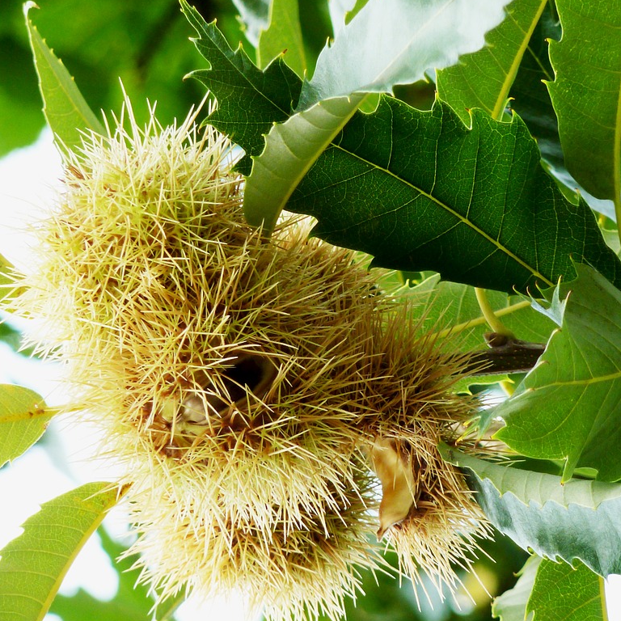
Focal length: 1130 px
how long is the spiky chestnut husk at pixel (238, 363)
1. 19.9 cm 2. 11.6 cm
2. 11.6 cm
